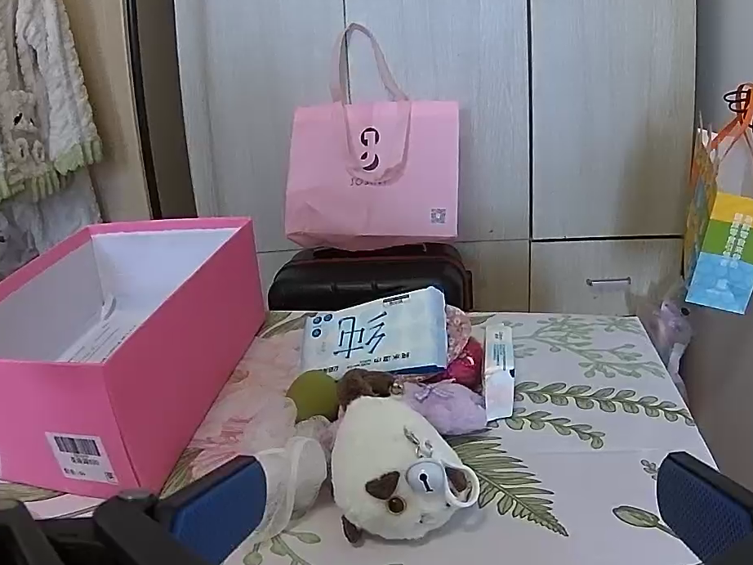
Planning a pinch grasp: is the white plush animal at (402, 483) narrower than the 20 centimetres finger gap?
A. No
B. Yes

B. Yes

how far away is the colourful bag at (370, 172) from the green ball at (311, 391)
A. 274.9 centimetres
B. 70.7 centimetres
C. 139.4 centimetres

B. 70.7 centimetres

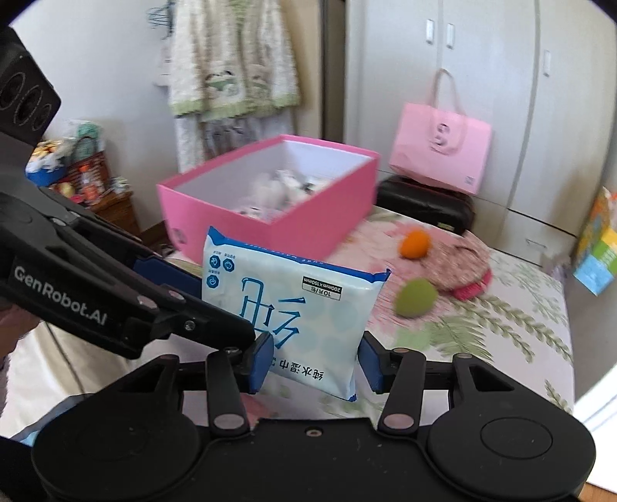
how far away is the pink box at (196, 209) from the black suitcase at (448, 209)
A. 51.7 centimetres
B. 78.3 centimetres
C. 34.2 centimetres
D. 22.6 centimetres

B. 78.3 centimetres

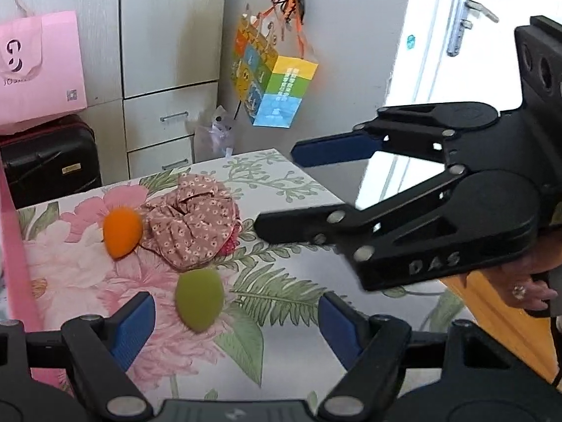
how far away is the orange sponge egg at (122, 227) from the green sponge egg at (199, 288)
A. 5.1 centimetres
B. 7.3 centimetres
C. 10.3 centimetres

C. 10.3 centimetres

